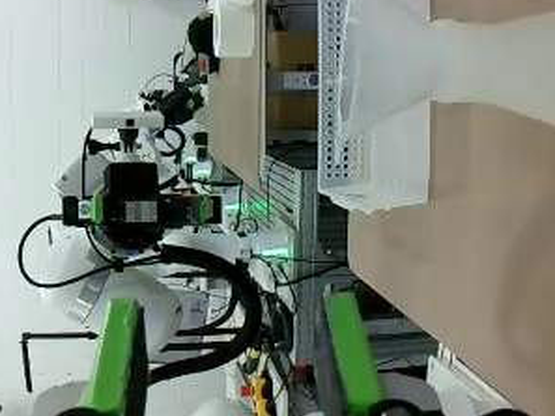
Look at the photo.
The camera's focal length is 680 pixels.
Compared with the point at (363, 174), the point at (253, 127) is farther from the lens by 939 mm.
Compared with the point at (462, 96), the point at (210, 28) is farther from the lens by 2091 mm.
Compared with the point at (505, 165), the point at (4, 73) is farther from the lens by 3363 mm.
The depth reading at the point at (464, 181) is 686 mm.
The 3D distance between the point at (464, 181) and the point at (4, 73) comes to 3886 mm.
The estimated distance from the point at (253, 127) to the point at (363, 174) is 974 mm.
